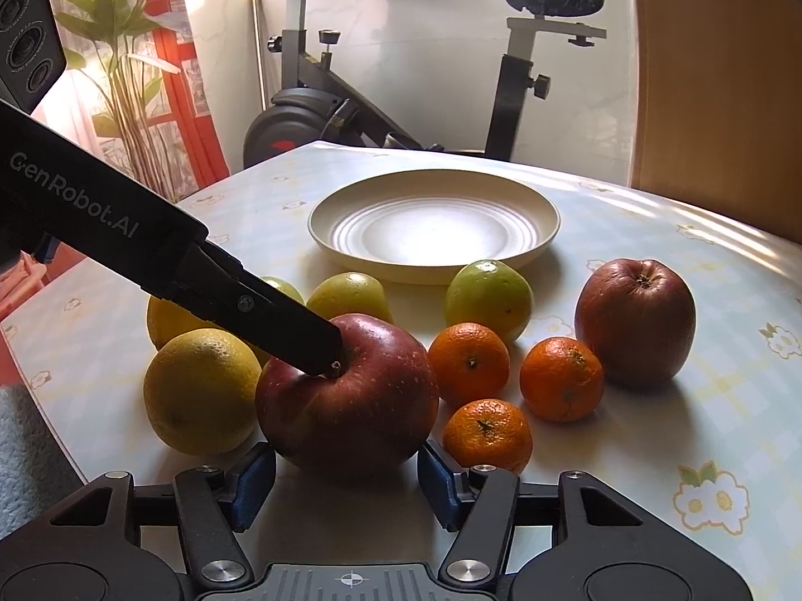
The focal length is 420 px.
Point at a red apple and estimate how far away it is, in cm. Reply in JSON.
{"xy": [352, 425], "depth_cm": 11.2}
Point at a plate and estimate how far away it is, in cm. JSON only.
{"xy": [407, 227], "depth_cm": 33.1}
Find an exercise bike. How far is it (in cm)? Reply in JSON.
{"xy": [314, 106], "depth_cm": 95.0}
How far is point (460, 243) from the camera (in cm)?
30.1
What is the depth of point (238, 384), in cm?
16.5
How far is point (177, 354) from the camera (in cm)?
16.1
